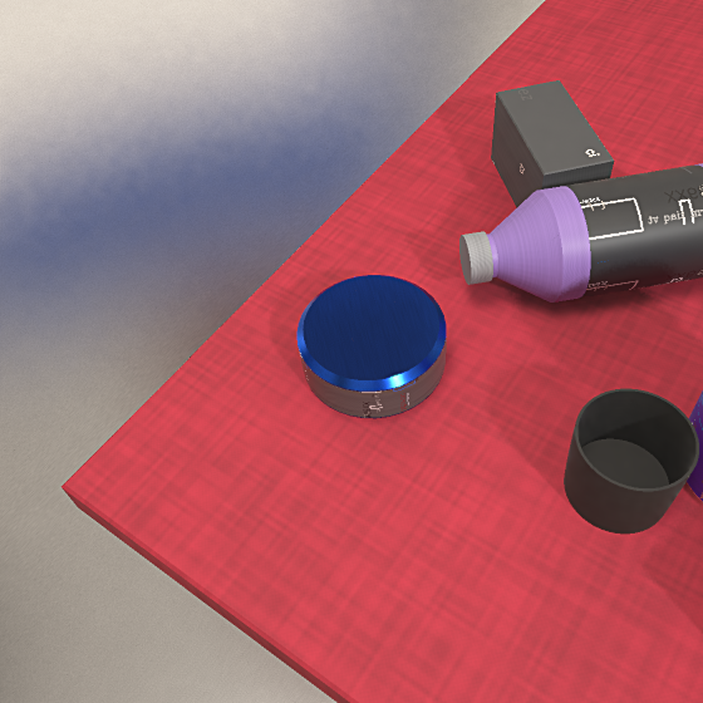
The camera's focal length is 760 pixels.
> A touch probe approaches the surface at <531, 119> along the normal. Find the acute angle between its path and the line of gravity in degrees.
0°
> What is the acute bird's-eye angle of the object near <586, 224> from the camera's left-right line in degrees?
8°
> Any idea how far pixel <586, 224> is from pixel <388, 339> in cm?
12.8 cm
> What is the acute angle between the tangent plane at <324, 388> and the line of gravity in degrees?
0°
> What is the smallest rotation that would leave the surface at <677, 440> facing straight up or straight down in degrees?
89°
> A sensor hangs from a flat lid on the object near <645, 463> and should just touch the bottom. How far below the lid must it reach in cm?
4.3 cm
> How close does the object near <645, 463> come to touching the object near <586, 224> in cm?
8.3 cm
